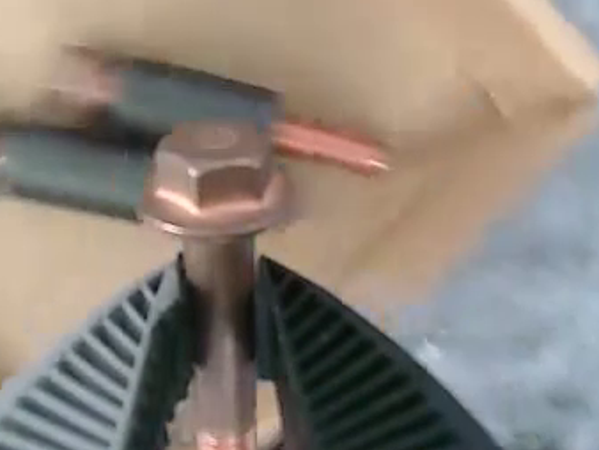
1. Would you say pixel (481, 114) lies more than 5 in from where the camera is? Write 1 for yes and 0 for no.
1
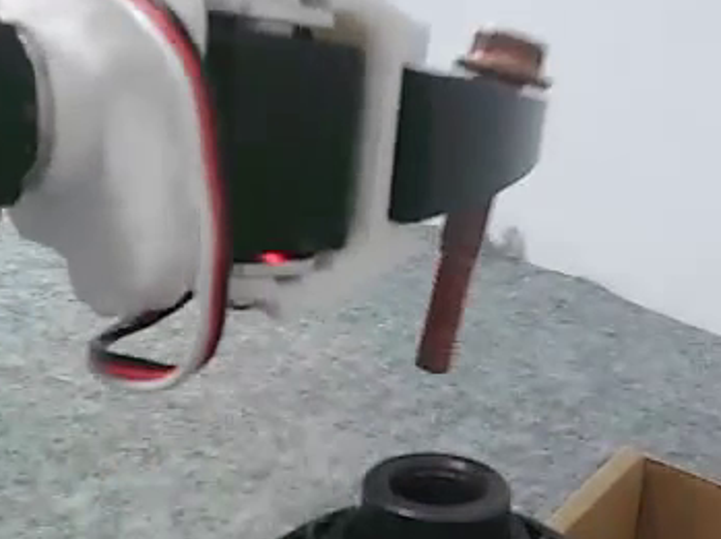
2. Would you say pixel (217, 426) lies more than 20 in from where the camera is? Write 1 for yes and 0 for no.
0
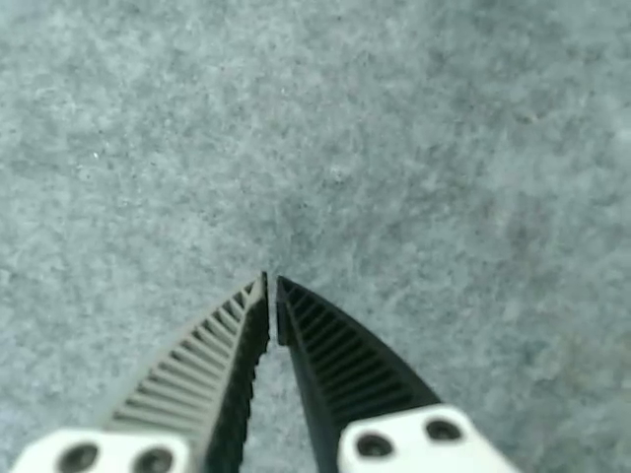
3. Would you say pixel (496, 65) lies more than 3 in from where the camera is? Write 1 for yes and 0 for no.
1
